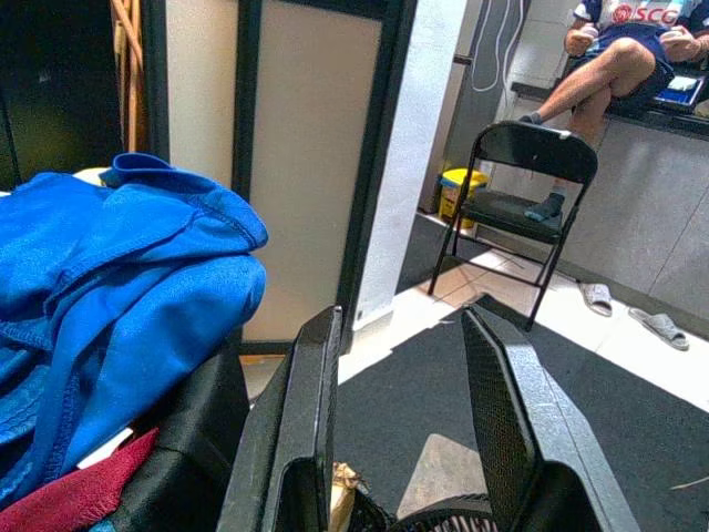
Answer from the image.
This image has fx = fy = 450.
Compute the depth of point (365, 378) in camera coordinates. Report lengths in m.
It's 1.294 m away.
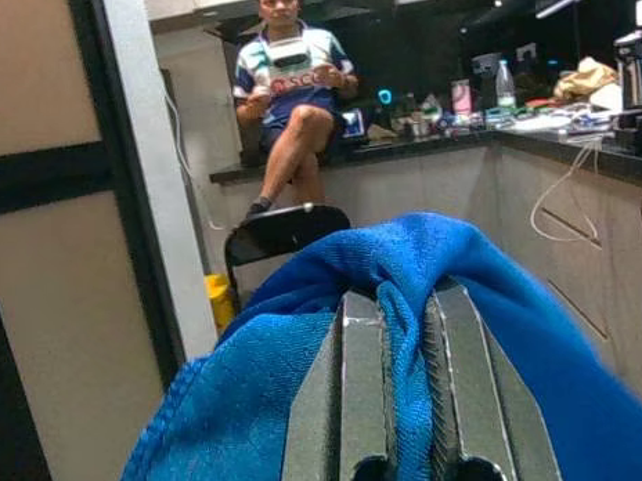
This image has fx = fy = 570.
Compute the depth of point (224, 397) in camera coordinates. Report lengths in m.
It's 0.118 m away.
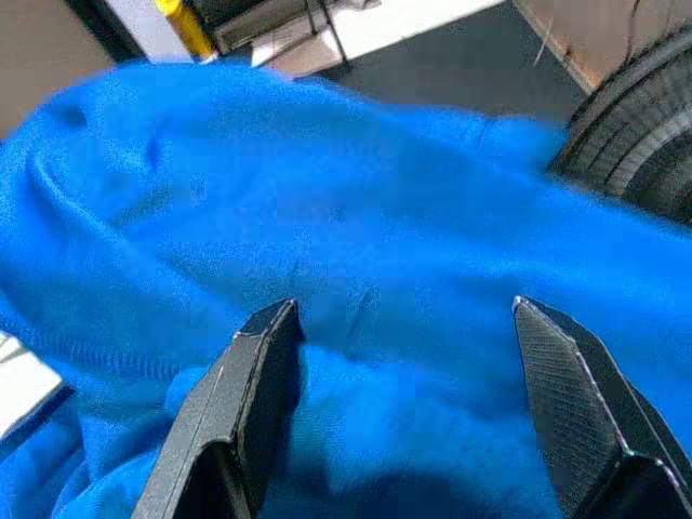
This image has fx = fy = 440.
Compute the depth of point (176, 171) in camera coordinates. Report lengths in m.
It's 0.128 m away.
